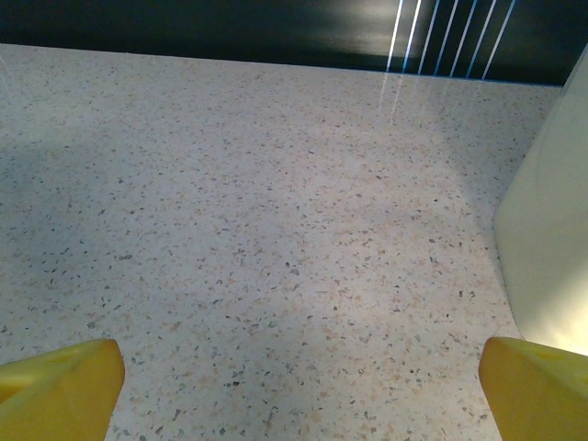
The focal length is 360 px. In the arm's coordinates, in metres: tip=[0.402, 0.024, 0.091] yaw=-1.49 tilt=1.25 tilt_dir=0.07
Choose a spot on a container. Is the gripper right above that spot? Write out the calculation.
Container: pixel (547, 248)
Spot straight below the gripper: below the picture
Gap right in the picture ~ 0.121 m
Gap up in the picture ~ 0.072 m
Picture right, in the arm's axes = (cos(yaw), sin(yaw)) = (cos(-1.49), sin(-1.49)) = (0.081, -0.997)
Picture up, in the arm's axes = (-sin(yaw), cos(yaw)) = (0.997, 0.081)
Move = gap right * picture right + gap up * picture up = 0.121 * (0.081, -0.997) + 0.072 * (0.997, 0.081) = (0.082, -0.115) m
Target = tip + move = (0.402, 0.024) + (0.082, -0.115) = (0.484, -0.091) m
Length of the move = sqrt(0.082**2 + (-0.115)**2) = 0.141 m
Lined up (within 0.02 m)? 0.141 >= 0.02, so no
